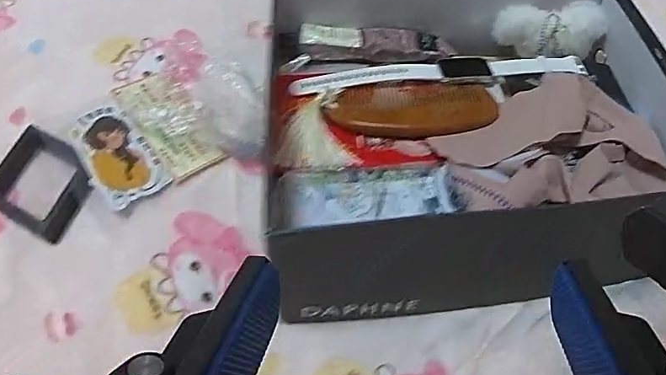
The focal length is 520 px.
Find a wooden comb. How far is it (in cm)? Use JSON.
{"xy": [414, 111], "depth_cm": 36.4}
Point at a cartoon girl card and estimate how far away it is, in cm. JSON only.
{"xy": [119, 158], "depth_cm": 33.0}
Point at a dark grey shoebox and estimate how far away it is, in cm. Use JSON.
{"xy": [456, 267], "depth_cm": 27.8}
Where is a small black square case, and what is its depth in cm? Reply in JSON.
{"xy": [37, 183], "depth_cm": 30.6}
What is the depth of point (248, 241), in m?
0.32
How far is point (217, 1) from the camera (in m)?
0.45
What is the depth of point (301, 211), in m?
0.30
